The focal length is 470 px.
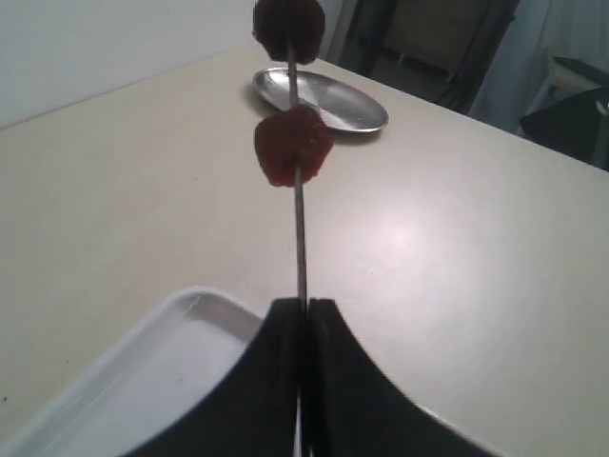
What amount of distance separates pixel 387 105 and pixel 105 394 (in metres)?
0.634

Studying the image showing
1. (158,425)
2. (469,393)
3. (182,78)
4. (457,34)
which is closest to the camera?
(158,425)

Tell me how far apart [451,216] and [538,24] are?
166.3 cm

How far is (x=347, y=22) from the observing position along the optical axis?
1386mm

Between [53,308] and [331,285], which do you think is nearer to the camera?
[53,308]

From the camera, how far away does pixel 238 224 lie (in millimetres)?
394

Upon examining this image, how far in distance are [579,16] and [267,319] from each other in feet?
6.978

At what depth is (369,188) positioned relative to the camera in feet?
1.672

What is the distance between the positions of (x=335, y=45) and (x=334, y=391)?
1.408 m

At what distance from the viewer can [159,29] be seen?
58.0 centimetres

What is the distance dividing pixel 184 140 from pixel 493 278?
13.08 inches

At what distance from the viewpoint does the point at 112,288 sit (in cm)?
30.4

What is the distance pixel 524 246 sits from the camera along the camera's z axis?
50.0 centimetres

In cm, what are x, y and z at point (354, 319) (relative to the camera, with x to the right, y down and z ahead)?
(3.7, 8.2, 34.0)

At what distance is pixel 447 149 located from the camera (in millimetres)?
672

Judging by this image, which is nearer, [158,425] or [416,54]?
[158,425]

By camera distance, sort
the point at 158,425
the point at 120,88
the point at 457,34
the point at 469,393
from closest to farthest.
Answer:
the point at 158,425, the point at 469,393, the point at 120,88, the point at 457,34

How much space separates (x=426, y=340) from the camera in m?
0.344

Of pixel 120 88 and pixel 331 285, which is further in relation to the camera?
pixel 120 88

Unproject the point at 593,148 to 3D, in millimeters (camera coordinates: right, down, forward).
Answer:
(675, -137, 1101)

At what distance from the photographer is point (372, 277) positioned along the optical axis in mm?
385

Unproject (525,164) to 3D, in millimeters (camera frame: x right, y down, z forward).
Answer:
(337, -65, 715)

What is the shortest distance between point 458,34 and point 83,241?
3420mm
